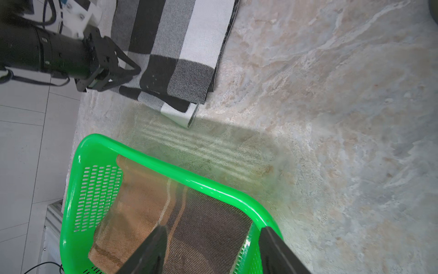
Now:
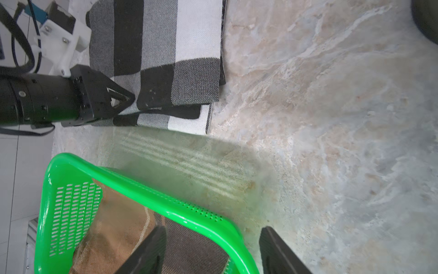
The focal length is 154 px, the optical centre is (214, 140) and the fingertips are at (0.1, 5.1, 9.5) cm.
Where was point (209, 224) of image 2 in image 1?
[235, 193]
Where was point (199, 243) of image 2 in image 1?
[218, 221]
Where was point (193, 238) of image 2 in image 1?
[212, 216]
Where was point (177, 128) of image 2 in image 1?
[197, 116]
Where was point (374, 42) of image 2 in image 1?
[393, 34]
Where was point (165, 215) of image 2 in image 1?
[193, 186]
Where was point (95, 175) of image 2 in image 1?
[124, 151]
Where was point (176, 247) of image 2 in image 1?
[195, 225]
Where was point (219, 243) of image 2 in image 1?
[244, 210]
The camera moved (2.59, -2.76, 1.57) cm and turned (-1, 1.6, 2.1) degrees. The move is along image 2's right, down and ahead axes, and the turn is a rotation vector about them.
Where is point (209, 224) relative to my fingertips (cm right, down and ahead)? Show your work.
In image 1: (235, 193)
Lens distortion: small
Corrected for the turn = (235, 193) rotated by (1, -1.6, -2.1) degrees = (232, 189)
Disparity in y = 189 - 224 = -35 px
Pixels from centre = 189 - 140 = 49 px
Depth = (focal length · move down - pixels from centre · move ahead) / disparity = (154 · (-2.76) - 49 · 1.57) / (-35) = (-425.04 - 76.93) / (-35) = -501.97 / (-35) = 14.3 cm
Right of the camera ≈ -0.5 cm
Down from the camera ≈ 7.3 cm
From the fingertips = (right, down, depth) - fingertips = (-0.5, 7.3, 14.3) - (0.1, 5.1, 9.5) = (-0.6, 2.2, 4.8) cm
Between the fingers? no
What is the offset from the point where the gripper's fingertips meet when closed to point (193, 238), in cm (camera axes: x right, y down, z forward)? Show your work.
In image 1: (212, 216)
Lens distortion: small
Corrected for the turn = (212, 216) rotated by (1, -1.6, -2.1) degrees = (210, 213)
Disparity in y = 213 - 238 = -25 px
Pixels from centre = 213 - 140 = 73 px
Depth = (focal length · move down - pixels from centre · move ahead) / disparity = (154 · (-2.76) - 73 · 1.57) / (-25) = (-425.04 - 114.61) / (-25) = -539.65 / (-25) = 21.6 cm
Right of the camera ≈ -3.0 cm
Down from the camera ≈ 12.8 cm
From the fingertips = (right, down, depth) - fingertips = (-3.0, 12.8, 21.6) - (0.1, 5.1, 9.5) = (-3.1, 7.7, 12.1) cm
Between the fingers? no
